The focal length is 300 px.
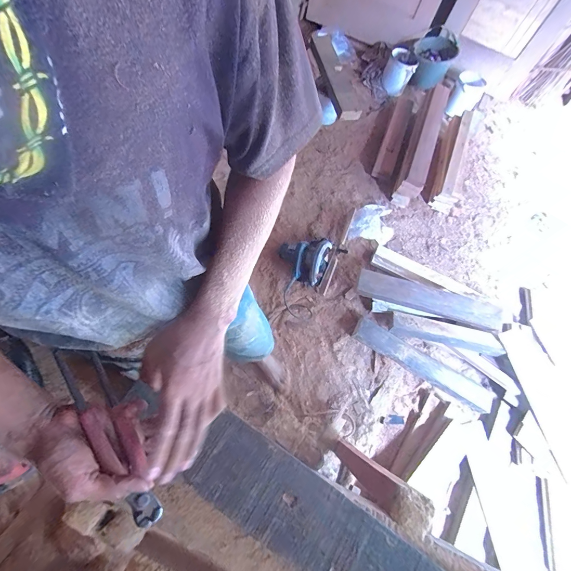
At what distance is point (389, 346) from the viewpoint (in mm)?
1221

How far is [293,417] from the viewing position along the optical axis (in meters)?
1.14

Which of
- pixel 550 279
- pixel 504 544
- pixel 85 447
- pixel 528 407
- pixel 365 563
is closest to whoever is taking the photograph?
pixel 85 447

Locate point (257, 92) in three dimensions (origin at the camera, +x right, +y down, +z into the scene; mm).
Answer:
(-23, -158, 247)

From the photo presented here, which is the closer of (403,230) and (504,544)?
(504,544)

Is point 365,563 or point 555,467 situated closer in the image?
point 365,563

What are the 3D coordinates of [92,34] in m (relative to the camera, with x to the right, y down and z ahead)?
(-0.089, -0.116, 0.139)

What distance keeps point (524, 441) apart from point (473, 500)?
297mm

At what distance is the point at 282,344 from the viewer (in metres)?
1.28

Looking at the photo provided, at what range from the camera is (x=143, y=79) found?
164 millimetres

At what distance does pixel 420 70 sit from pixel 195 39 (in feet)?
6.49

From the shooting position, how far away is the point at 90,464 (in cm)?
31.7

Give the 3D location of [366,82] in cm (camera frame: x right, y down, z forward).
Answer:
(45.8, -114.4, 169.8)

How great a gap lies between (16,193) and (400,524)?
62.1cm

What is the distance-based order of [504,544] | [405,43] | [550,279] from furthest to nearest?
1. [405,43]
2. [550,279]
3. [504,544]

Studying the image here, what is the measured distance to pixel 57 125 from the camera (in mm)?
141

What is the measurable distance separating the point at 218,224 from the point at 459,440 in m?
1.26

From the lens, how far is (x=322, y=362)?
1249 millimetres

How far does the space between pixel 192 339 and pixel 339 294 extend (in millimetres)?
1038

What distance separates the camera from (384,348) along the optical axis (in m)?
1.23

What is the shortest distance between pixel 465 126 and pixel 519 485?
1530mm

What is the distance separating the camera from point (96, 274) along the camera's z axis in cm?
23.8
